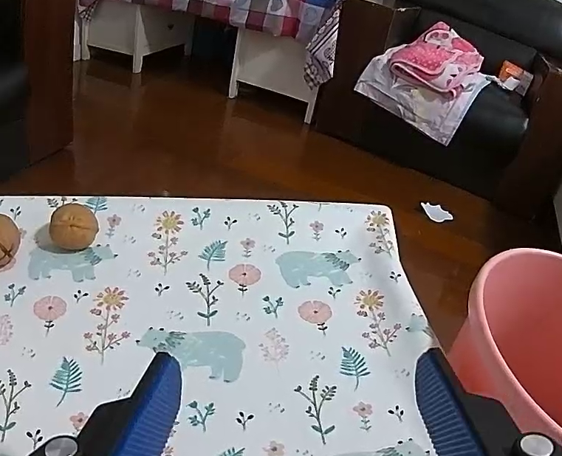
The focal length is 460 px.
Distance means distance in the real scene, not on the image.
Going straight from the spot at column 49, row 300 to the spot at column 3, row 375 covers 64 mm.
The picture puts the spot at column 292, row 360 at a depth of 271 mm.
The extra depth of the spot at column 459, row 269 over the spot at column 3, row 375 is 959 mm.
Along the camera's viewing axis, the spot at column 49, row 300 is 270 mm out.
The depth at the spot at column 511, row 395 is 224 mm.
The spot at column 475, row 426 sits 76 mm from the camera.
